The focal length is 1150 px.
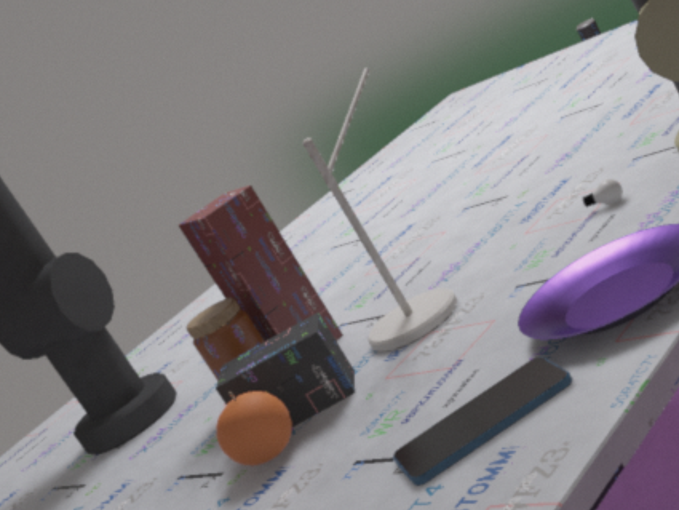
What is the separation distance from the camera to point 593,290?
105.3cm

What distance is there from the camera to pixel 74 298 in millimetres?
1427

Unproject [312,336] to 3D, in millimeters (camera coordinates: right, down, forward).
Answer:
(-27, 81, 1149)

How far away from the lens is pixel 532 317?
3.410ft

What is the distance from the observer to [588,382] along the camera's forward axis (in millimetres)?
897

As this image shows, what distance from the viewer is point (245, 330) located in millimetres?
1298

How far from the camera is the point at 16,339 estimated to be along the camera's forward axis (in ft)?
4.74

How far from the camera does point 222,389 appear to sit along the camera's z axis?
1163 millimetres

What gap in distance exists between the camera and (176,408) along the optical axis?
146.6cm

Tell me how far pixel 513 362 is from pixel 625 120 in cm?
64.4

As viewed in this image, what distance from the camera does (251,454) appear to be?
1.10 meters

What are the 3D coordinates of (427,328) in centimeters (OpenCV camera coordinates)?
(9.2, 7.7, 120.0)

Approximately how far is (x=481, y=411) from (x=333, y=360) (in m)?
0.25

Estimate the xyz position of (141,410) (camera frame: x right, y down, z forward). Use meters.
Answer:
(-0.245, 0.193, 1.448)

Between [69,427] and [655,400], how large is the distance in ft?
3.42
